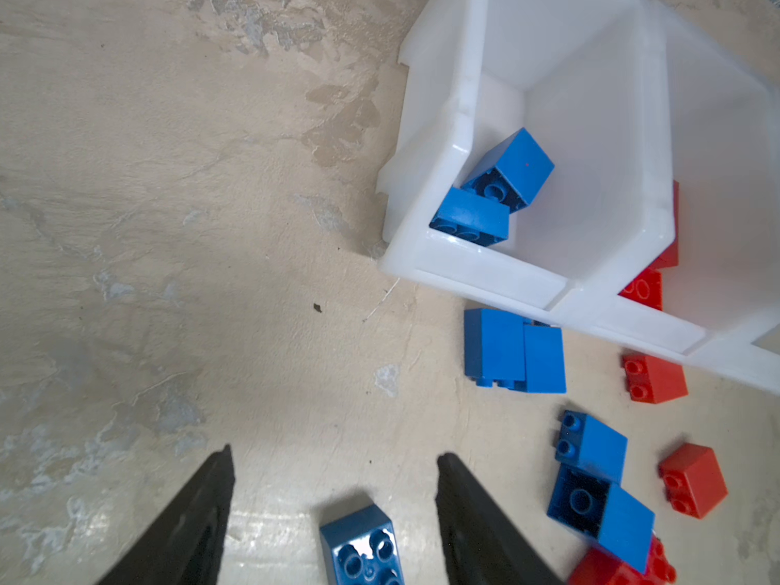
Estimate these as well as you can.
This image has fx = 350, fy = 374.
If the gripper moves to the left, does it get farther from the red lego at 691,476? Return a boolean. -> true
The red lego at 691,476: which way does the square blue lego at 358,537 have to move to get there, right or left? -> right
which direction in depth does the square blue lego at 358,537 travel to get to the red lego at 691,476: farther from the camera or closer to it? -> farther
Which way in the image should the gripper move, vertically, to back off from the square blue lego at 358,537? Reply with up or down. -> up
